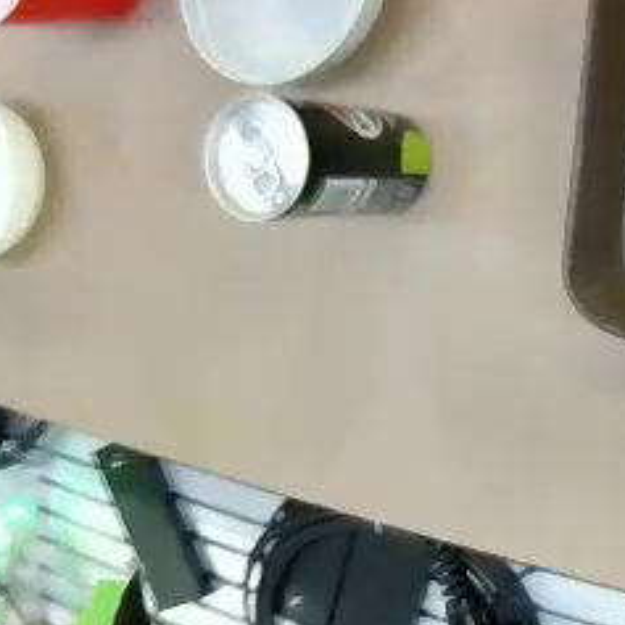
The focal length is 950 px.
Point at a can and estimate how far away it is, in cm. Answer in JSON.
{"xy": [286, 156], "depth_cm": 37.2}
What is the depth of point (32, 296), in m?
0.612
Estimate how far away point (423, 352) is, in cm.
48.1
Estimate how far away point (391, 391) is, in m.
0.492
